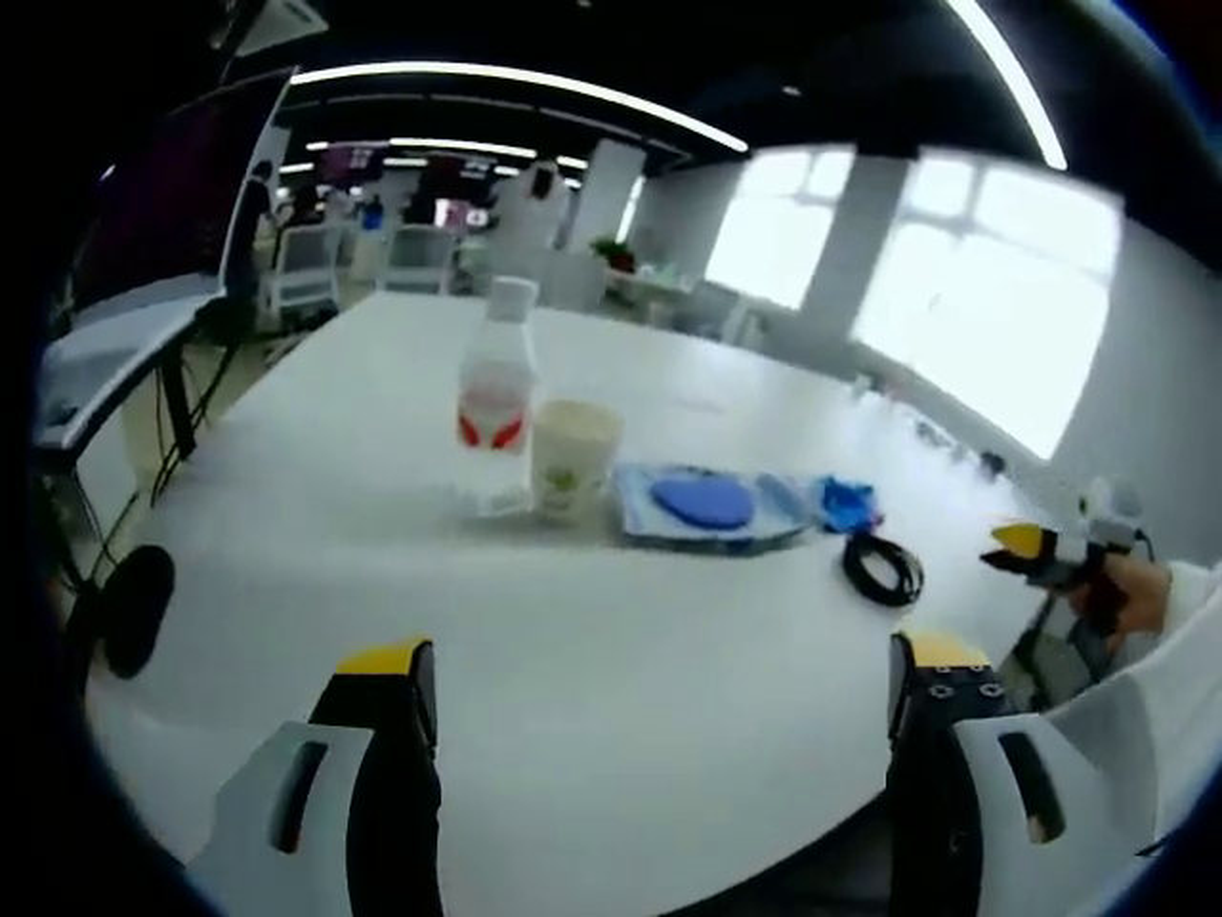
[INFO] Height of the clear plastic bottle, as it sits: 6.7 inches
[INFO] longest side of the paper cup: 3.8 inches
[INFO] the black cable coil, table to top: 0.7 inches
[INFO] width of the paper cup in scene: 2.4 inches
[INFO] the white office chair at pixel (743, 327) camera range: 120.8 inches
